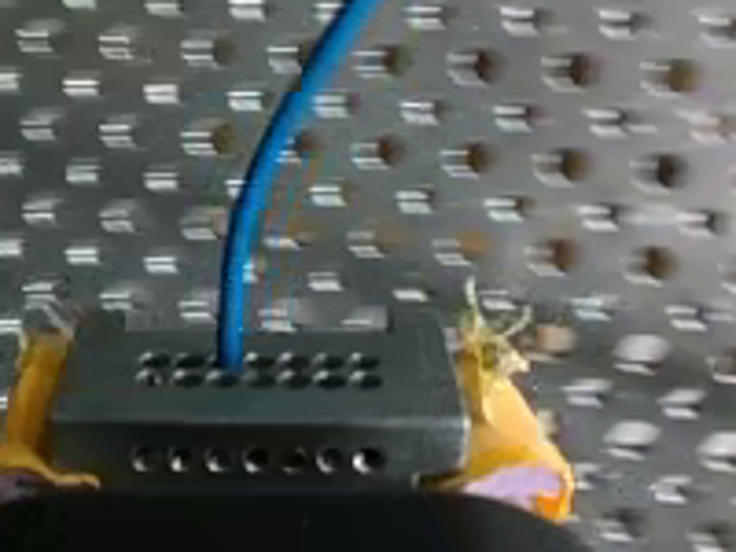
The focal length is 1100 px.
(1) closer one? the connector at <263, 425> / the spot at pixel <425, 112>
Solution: The connector at <263, 425> is closer.
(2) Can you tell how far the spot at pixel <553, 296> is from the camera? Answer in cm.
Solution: About 25.9 centimetres.
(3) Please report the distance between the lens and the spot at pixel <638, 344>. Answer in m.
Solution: I'd estimate 0.268 metres.
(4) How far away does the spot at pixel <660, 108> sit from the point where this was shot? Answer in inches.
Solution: Approximately 9.8 inches.
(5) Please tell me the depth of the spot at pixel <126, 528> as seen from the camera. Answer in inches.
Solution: That's 3.2 inches.
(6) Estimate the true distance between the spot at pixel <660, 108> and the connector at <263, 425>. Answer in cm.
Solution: That's roughly 16.6 centimetres.
